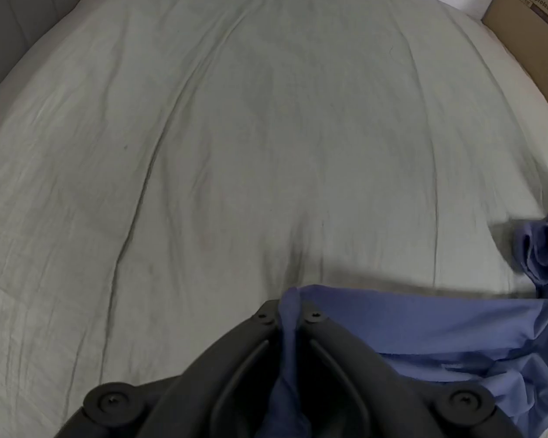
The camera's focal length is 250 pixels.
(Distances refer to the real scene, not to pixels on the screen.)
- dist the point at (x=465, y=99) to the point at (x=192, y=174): 0.380 m.
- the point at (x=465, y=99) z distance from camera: 0.262 m.
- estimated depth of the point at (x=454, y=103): 0.255 m.
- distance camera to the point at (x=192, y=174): 0.195 m.
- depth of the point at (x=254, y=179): 0.196 m.
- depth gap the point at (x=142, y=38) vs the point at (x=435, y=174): 0.065 m.
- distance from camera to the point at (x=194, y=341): 0.152 m.
